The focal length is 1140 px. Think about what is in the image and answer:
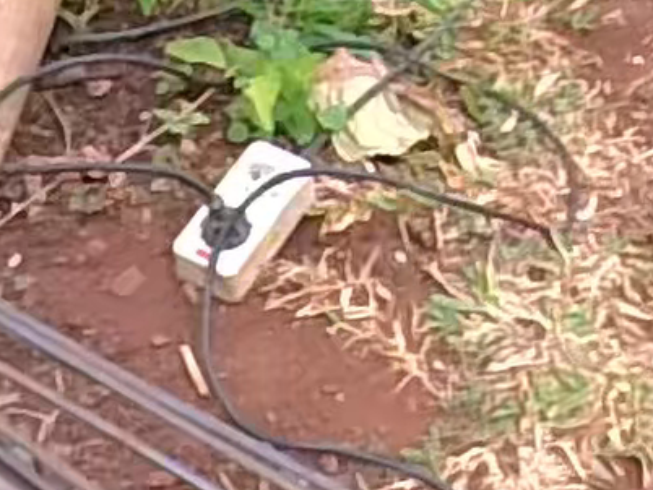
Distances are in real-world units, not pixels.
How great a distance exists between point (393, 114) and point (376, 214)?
11.1 cm

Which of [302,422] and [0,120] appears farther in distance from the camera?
[0,120]

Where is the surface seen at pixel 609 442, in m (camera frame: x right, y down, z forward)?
(0.183, 0.127, 0.732)

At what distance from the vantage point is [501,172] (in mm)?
911

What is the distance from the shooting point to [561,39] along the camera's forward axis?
3.471 ft

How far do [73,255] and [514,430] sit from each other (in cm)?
34.6

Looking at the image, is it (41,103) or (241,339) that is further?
(41,103)

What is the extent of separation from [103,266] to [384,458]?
25.9 centimetres

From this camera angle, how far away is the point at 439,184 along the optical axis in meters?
0.90

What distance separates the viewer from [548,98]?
99.8 centimetres

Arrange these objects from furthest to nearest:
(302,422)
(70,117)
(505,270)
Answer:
(70,117)
(505,270)
(302,422)

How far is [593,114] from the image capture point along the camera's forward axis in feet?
3.24

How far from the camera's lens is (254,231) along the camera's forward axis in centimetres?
81.4

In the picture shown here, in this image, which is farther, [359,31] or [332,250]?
[359,31]

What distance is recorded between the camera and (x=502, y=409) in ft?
2.47

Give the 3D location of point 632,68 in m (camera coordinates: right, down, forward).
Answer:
(0.283, -0.163, 1.043)

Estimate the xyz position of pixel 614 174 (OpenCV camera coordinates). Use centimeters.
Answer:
(23.9, -5.8, 93.7)

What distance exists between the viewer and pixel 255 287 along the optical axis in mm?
830

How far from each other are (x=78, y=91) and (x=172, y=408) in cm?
37.0

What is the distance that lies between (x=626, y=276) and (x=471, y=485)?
8.67 inches

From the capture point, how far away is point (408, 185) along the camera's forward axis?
35.07 inches

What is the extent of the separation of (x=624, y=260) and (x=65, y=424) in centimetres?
41.9

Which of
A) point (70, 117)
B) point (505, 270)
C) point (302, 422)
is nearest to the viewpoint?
point (302, 422)
